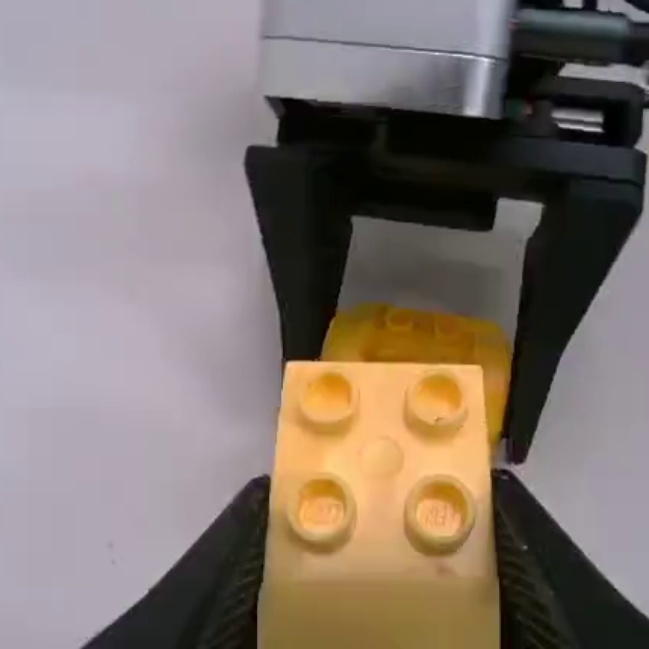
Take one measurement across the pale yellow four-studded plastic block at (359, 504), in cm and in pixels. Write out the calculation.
Physical size ≈ 3.1 cm
Edges: (270, 504), (490, 504)
Apparent size = 490 - 270 = 220 px
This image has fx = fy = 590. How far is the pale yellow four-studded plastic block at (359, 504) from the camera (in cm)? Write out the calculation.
Distance from the camera = focal length · physical size / apparent size = 590 · 3.1 / 220 = 8.3 cm
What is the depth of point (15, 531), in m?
0.17
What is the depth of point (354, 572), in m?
0.08
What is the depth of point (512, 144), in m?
0.15
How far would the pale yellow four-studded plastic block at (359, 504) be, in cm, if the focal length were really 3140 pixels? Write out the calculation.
Distance from the camera = focal length · physical size / apparent size = 3140 · 3.1 / 220 = 44.2 cm
